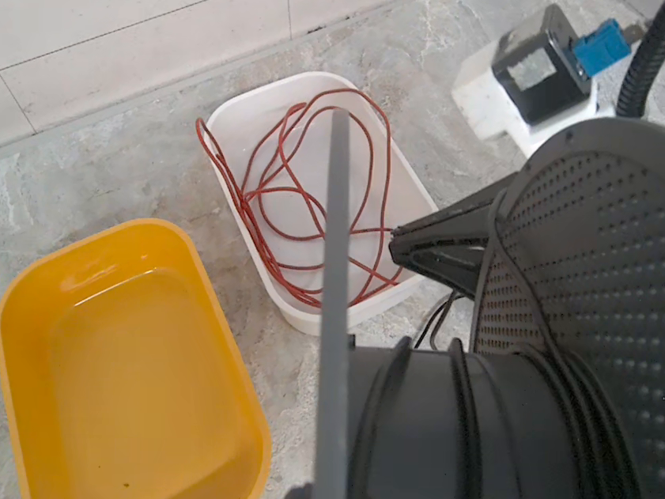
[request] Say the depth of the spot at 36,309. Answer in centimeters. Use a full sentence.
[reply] Looking through the camera, the spot at 36,309 is about 45.1 cm away.
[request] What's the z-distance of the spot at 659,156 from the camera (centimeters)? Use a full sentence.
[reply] The spot at 659,156 sits 10.0 cm from the camera.
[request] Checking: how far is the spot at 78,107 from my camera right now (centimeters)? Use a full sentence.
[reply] The spot at 78,107 lies at roughly 60.8 cm from the camera.
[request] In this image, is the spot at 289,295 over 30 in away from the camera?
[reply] no
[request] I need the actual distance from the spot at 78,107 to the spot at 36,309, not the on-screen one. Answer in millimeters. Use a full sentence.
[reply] Measured point to point, the spot at 78,107 and the spot at 36,309 are 262 mm apart.
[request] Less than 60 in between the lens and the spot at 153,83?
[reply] yes
